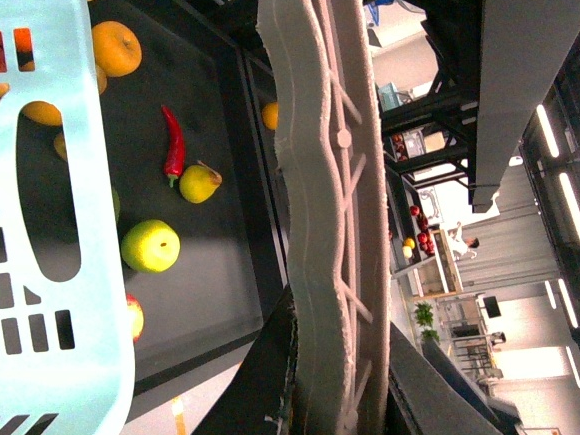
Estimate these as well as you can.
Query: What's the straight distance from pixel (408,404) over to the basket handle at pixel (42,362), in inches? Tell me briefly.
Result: I'd say 9.7 inches.
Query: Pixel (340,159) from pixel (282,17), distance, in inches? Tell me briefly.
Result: Looks like 1.1 inches.
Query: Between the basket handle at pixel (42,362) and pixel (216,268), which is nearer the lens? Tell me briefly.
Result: The basket handle at pixel (42,362) is nearer the lens.
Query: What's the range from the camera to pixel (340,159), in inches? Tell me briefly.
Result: Close to 2.8 inches.
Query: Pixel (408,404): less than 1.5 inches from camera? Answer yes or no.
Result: no
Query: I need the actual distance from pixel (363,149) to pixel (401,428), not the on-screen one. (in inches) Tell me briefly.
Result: About 1.8 inches.
